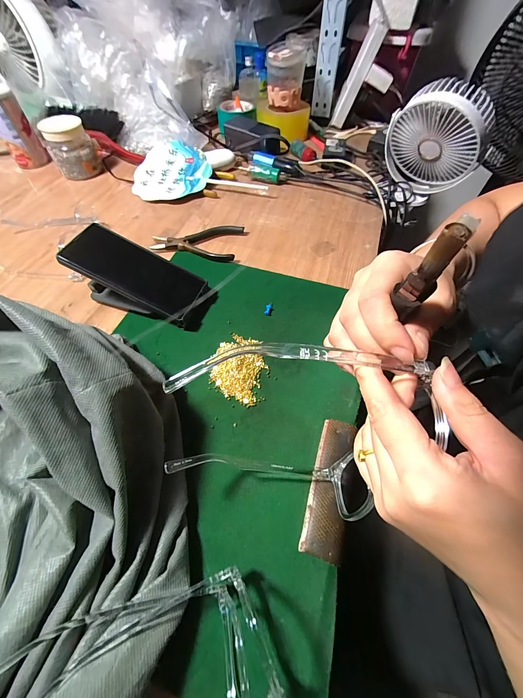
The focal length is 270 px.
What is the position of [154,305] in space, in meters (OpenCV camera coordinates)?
(-0.131, -0.054, 0.335)

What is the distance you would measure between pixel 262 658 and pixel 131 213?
60.5cm

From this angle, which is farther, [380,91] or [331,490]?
[380,91]

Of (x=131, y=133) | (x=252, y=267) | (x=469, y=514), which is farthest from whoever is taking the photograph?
(x=131, y=133)

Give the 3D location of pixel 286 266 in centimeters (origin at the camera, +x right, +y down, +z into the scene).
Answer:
(3.9, -12.5, 41.7)

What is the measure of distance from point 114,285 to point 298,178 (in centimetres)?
41.8

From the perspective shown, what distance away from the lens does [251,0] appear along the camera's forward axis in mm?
635

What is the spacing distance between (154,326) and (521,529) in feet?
1.182

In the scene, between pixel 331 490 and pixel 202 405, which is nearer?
pixel 331 490

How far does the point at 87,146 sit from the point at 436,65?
1.072 m

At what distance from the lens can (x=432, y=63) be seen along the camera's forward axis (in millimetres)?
852

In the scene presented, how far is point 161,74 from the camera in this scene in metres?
0.604

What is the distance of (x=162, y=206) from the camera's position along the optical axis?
19.81 inches

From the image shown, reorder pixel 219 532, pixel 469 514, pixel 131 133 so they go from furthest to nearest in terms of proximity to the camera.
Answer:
pixel 131 133 → pixel 219 532 → pixel 469 514

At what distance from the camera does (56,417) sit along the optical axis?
191 mm

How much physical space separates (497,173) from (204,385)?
942mm

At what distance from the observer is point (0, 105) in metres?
0.500

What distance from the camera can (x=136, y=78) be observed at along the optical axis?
0.588 metres

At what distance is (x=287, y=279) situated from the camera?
40.2cm

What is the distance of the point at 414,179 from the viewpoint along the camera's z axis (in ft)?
1.719

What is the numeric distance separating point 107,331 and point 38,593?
0.859ft

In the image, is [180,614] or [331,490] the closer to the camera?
[180,614]

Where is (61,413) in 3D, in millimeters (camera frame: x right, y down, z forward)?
(-143, 46, 194)
